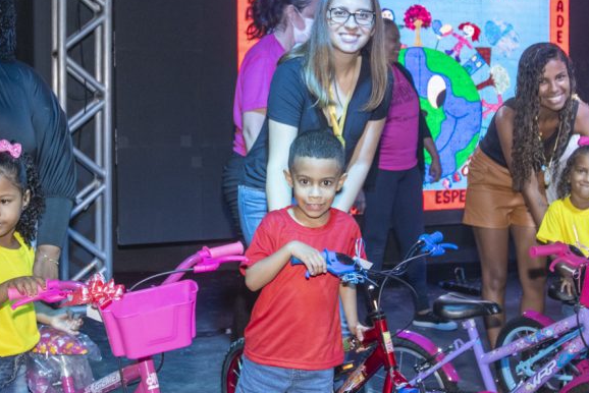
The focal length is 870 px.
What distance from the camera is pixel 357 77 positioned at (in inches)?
119

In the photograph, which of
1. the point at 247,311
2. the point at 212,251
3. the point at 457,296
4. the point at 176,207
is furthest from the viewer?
the point at 176,207

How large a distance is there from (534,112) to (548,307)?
107 inches

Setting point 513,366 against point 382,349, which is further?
point 513,366

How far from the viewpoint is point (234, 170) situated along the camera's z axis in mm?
3612

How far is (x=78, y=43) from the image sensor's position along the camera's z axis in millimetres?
6369

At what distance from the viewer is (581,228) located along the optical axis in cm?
350

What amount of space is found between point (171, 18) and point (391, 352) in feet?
15.0

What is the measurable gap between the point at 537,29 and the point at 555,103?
4.35 meters

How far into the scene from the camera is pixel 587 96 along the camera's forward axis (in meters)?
8.12

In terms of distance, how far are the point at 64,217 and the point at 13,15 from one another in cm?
65

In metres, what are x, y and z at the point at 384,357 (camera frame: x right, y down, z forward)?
(0.27, 0.49, 2.64)

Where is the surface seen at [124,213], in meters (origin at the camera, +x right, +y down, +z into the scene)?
(-1.28, 0.13, 6.64)

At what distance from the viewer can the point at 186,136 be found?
6.78 meters

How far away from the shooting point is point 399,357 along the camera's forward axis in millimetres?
3521

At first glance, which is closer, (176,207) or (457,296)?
(457,296)

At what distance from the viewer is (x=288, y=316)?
2.54 m

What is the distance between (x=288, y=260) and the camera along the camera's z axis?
2423 mm

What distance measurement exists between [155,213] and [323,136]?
172 inches

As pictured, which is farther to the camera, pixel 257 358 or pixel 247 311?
pixel 247 311

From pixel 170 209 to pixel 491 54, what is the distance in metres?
3.10

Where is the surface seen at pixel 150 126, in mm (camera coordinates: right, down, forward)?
(-1100, -535, 6674)

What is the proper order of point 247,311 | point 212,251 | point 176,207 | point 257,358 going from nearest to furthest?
point 212,251, point 257,358, point 247,311, point 176,207
